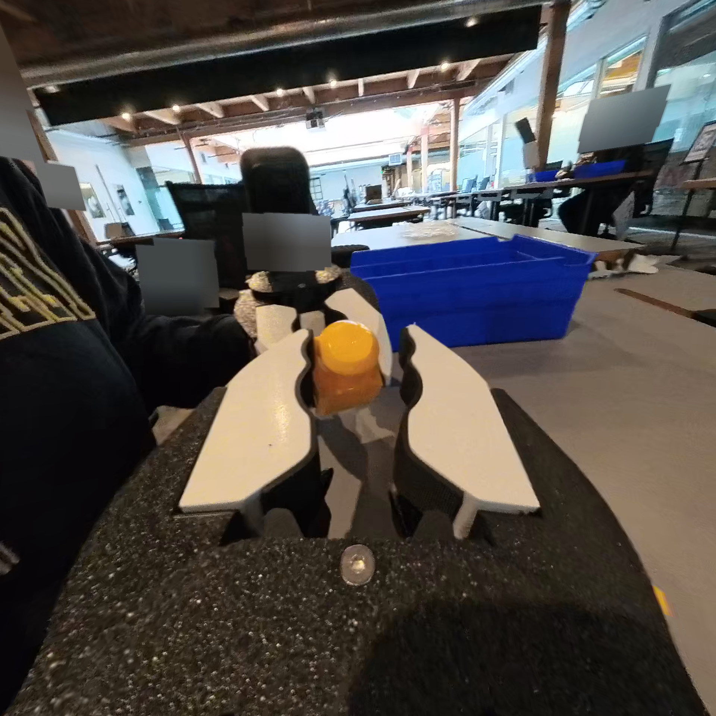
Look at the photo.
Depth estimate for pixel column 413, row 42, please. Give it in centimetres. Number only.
394.2
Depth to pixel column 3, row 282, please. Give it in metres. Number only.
0.178
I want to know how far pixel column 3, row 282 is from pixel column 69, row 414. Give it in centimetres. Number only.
8.6
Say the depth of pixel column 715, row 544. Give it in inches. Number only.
6.3
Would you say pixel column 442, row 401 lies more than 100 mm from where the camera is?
Nope.
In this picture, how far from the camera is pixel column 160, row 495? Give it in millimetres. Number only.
62
